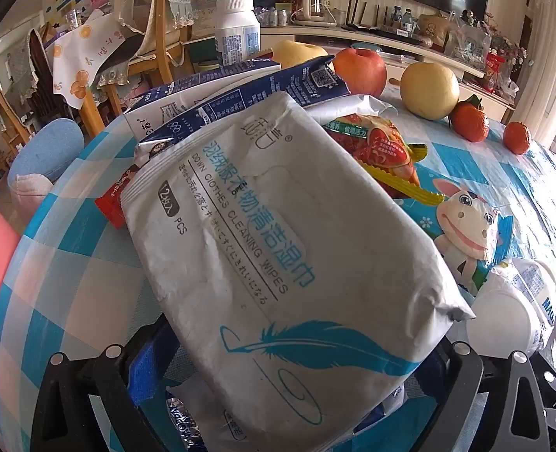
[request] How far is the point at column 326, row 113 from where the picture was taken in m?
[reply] 0.134 m
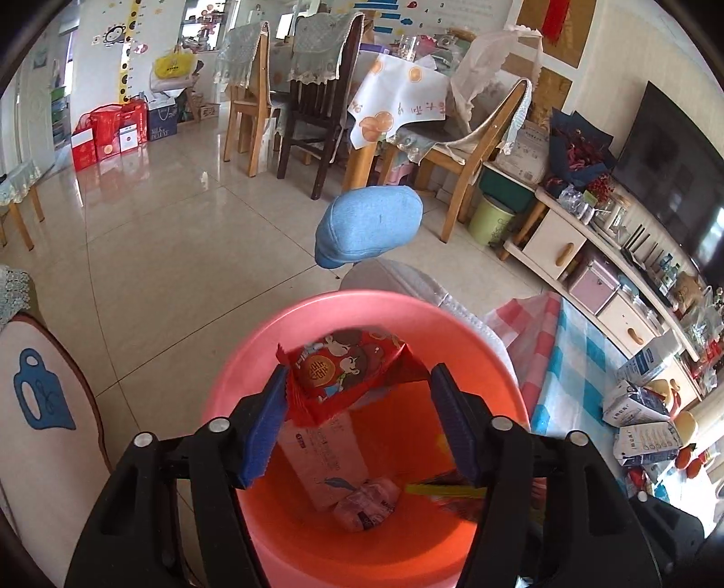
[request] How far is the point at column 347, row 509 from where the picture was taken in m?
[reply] 0.268 m
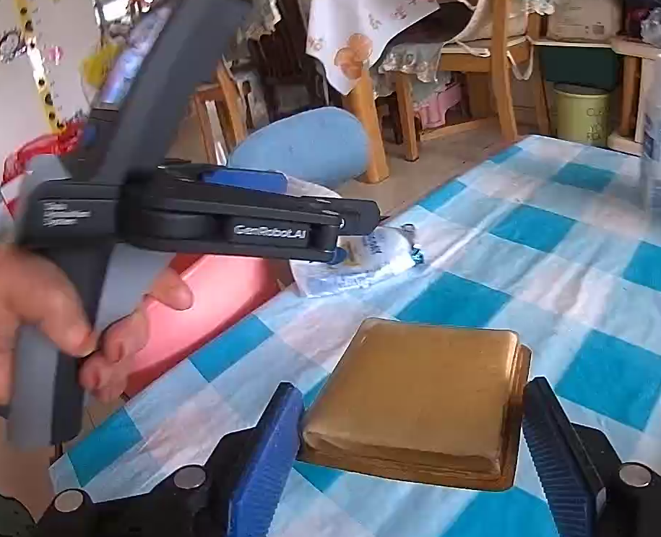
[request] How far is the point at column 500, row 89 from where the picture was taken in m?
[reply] 1.212 m
